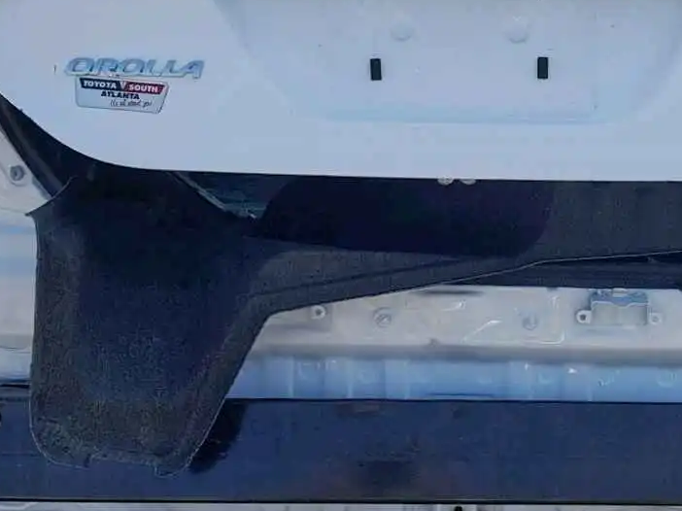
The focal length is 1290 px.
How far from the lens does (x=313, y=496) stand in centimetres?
200

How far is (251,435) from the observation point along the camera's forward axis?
201cm

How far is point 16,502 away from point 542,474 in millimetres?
821

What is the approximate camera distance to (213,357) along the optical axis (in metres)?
2.00

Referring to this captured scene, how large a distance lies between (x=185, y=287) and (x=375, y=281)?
0.98 feet

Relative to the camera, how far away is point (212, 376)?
199 cm

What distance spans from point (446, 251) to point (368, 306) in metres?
0.15

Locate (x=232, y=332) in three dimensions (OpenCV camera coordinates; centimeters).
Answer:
(-16, 12, 199)

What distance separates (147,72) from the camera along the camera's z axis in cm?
195

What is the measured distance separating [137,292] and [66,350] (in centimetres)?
14

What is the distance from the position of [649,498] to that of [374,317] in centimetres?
51

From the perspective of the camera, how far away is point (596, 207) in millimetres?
2216

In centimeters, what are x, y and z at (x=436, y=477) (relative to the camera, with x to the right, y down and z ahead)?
(15, 34, 198)

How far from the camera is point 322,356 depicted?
6.80ft

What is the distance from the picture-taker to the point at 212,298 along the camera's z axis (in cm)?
201

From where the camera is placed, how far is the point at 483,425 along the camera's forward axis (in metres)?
2.00

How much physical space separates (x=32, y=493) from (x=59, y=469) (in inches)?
2.3

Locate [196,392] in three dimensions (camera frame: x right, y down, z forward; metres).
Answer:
(-0.22, 0.21, 1.98)
